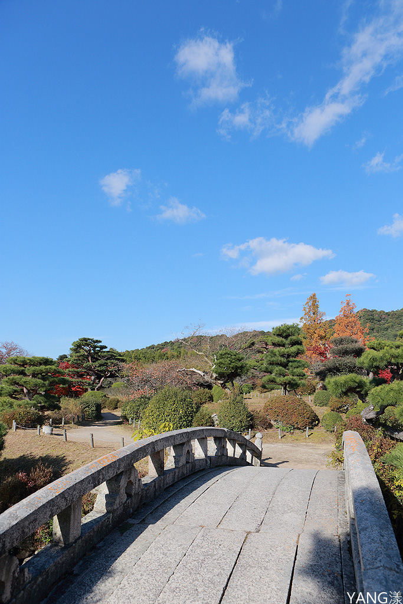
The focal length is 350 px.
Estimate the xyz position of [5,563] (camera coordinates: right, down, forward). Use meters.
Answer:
(-1.24, 1.65, 2.24)

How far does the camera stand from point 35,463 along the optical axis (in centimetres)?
1523

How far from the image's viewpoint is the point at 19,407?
72.8ft

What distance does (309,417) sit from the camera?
20922mm

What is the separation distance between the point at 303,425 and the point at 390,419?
1181 centimetres

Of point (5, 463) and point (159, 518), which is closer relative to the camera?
point (159, 518)

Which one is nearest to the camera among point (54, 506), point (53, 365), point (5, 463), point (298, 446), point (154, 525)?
point (54, 506)

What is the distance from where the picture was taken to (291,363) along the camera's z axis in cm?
2644

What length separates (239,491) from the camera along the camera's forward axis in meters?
4.77

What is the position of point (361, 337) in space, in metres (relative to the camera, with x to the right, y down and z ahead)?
(16.76, 3.67, 37.03)

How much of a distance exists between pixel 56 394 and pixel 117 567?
3227 centimetres

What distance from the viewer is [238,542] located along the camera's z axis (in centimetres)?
316

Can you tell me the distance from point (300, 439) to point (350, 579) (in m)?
18.0

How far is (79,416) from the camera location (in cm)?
2673

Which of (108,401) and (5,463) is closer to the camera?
(5,463)

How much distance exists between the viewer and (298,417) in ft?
68.2

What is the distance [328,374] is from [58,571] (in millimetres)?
29591

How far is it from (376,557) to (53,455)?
17056 mm

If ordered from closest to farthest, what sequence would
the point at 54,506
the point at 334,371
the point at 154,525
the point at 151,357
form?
1. the point at 54,506
2. the point at 154,525
3. the point at 334,371
4. the point at 151,357

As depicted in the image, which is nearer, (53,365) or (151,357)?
(53,365)

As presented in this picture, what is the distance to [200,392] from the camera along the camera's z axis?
30469mm

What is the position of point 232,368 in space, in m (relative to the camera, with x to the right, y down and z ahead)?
(2.47, 5.35, 28.58)

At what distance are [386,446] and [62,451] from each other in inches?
572
